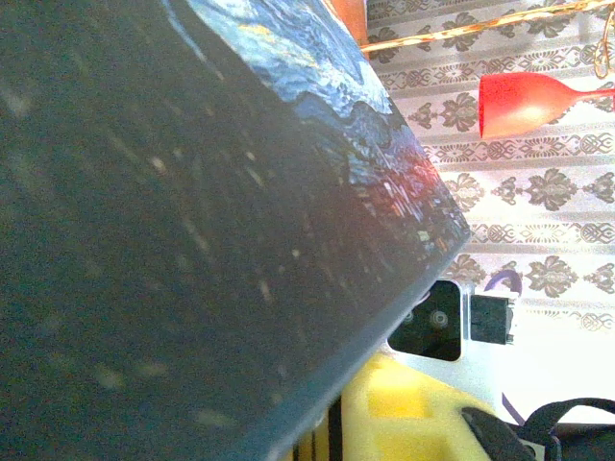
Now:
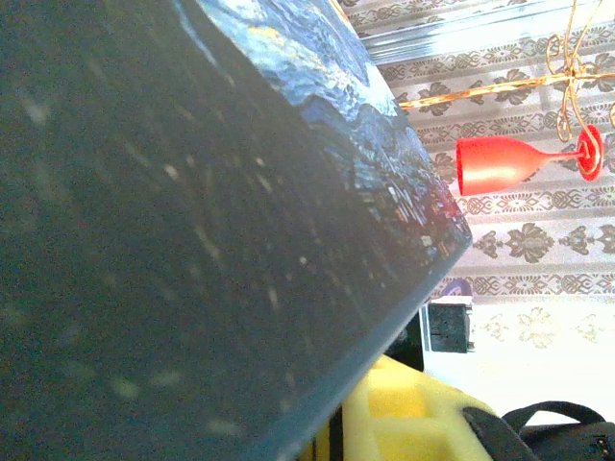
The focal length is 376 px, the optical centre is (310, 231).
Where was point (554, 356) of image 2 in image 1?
[566, 305]
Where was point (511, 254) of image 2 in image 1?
[530, 201]
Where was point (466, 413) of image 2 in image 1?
on the gripper
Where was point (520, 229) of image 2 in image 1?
[542, 175]
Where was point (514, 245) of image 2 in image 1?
[534, 192]
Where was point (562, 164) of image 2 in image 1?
[596, 105]
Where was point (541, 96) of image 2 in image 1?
[580, 27]
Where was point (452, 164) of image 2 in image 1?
[474, 105]
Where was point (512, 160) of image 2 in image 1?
[539, 100]
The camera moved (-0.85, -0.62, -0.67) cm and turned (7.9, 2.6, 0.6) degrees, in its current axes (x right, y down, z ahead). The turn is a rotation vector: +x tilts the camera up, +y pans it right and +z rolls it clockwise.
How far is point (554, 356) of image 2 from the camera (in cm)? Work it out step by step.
Same point in image 1: (566, 305)
Lens distortion: small
Corrected for the turn = (566, 305) rotated by (-7.9, -2.6, -0.6) degrees = (552, 355)
Shift in x = 552 − 554 = -2 px, too small to triangulate
Depth by eye ≈ 59.7 cm
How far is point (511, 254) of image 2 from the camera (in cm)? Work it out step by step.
Same point in image 1: (530, 201)
Lens distortion: small
Corrected for the turn = (530, 201) rotated by (-7.9, -2.6, -0.6) degrees = (507, 251)
Shift in x = 507 − 511 = -4 px, too small to triangulate
Depth by eye ≈ 63.6 cm
